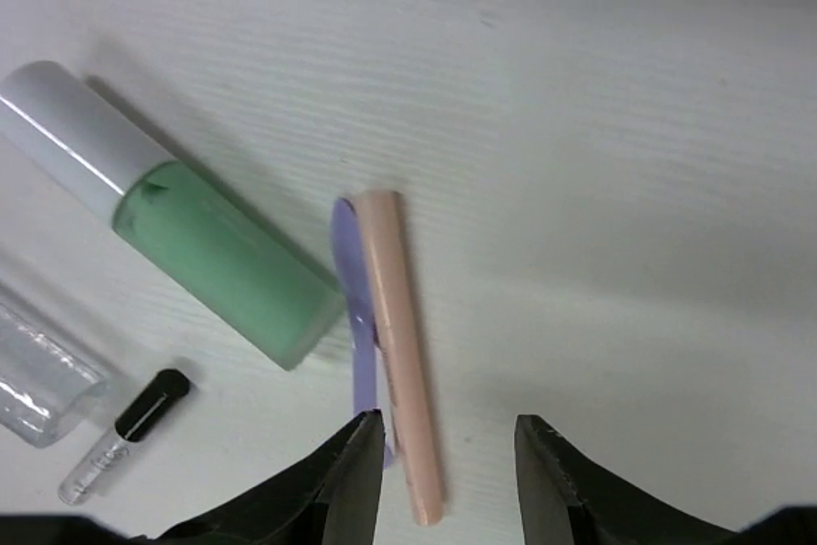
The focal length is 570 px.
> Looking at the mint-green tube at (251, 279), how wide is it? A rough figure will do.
3cm
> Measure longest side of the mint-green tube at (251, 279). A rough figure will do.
7cm
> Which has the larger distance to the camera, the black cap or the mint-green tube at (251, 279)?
The black cap
